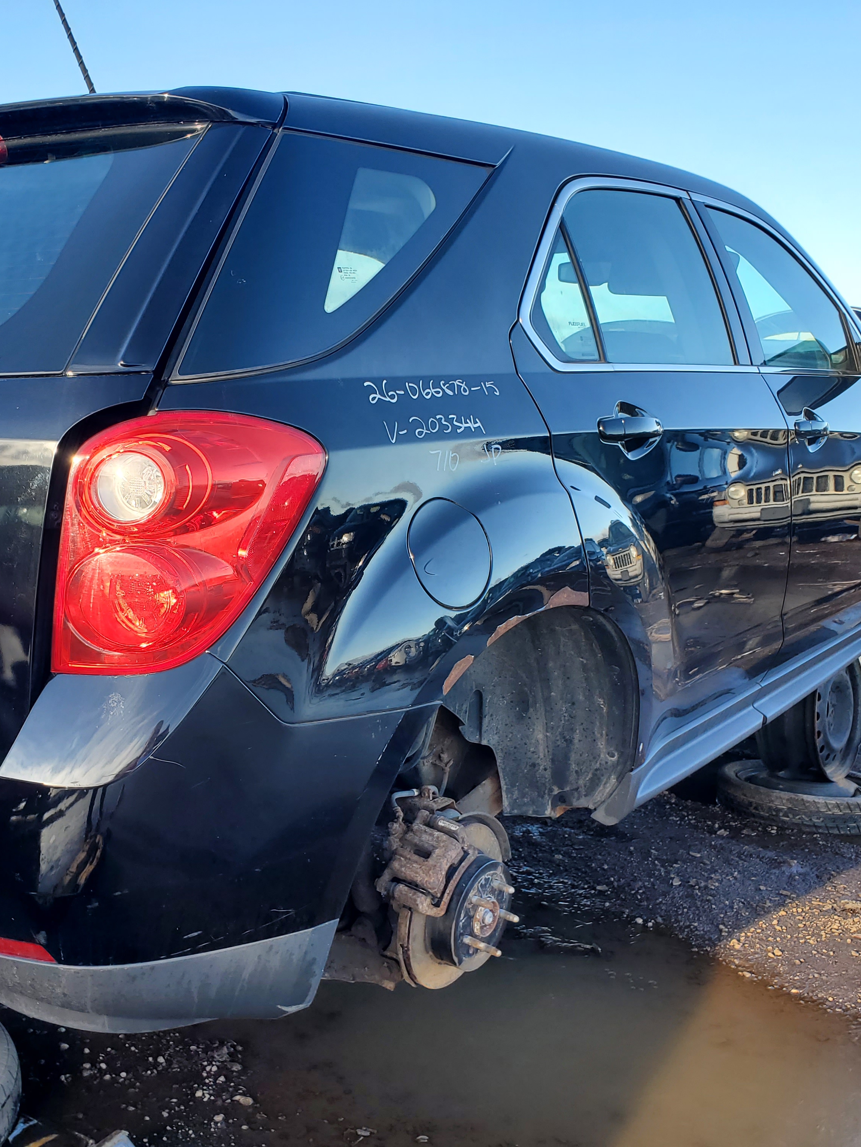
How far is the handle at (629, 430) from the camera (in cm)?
207.0
